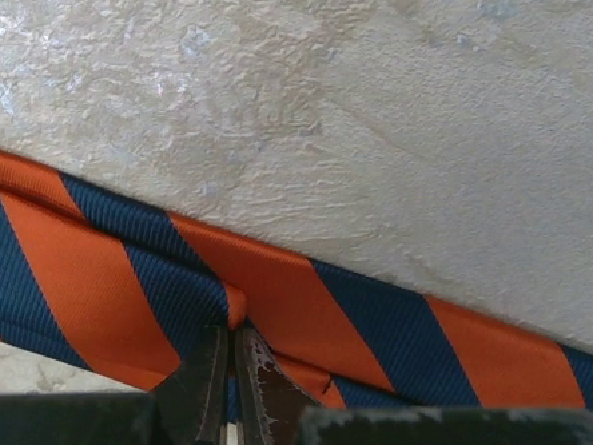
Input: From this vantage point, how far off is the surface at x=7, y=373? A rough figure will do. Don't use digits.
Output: Eighteen centimetres
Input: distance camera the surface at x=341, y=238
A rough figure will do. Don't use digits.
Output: Fourteen centimetres
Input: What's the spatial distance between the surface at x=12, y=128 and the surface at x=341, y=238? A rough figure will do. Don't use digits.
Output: Eight centimetres
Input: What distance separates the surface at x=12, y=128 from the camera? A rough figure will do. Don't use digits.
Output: Thirteen centimetres
